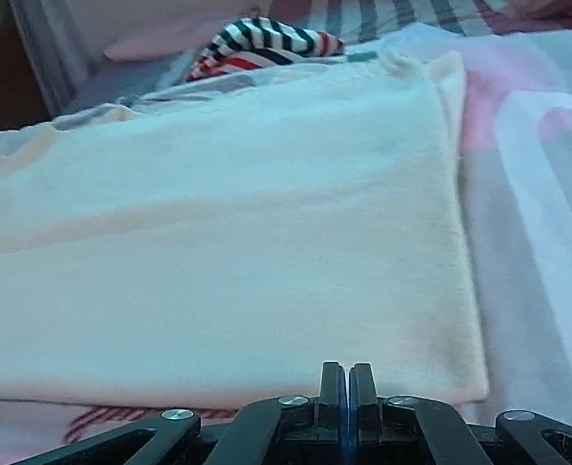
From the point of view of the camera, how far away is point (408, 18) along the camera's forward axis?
1312mm

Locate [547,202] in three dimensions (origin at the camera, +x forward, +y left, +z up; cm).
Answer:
(23.7, -12.7, 1.5)

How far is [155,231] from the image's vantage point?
1.007ft

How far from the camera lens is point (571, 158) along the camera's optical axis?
10.08 inches

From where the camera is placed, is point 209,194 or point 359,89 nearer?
point 209,194

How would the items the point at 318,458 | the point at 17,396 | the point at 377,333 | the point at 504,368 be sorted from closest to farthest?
the point at 318,458 → the point at 504,368 → the point at 377,333 → the point at 17,396

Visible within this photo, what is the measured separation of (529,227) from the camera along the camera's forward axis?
0.227 meters

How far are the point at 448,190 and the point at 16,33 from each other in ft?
7.272

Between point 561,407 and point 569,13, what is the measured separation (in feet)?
4.134

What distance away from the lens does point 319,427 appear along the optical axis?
3.91 inches

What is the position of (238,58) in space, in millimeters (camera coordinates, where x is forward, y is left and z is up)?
(912, 90, 310)

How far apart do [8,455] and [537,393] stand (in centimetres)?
22.9

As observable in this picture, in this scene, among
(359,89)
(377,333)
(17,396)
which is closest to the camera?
(377,333)

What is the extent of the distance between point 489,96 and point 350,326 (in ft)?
0.656

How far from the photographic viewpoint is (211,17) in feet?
5.754

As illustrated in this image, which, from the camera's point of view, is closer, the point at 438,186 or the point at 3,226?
the point at 438,186

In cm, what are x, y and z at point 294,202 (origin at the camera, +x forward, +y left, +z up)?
(28.8, -0.5, 1.6)

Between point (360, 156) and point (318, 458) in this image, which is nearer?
point (318, 458)

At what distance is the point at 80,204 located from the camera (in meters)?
0.359

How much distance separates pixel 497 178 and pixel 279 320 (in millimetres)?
135

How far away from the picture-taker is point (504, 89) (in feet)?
1.069

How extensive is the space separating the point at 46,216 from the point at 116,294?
0.132m

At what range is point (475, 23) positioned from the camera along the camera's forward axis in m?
1.180
